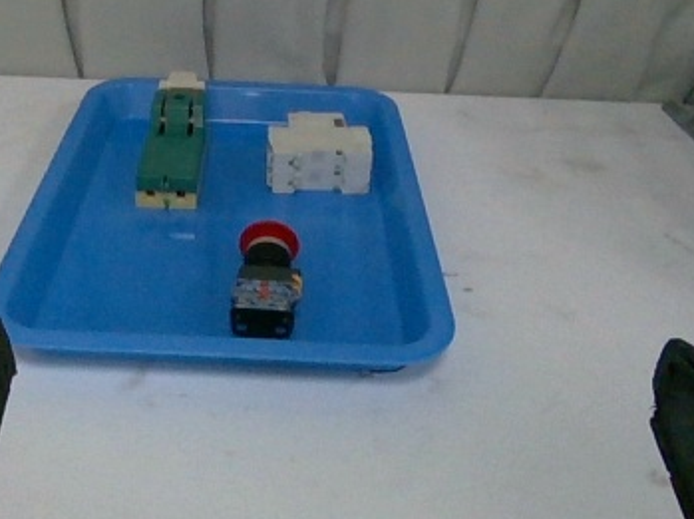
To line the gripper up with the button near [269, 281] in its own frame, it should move 0.004 m right and 0.221 m down.
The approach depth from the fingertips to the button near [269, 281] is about 0.290 m.
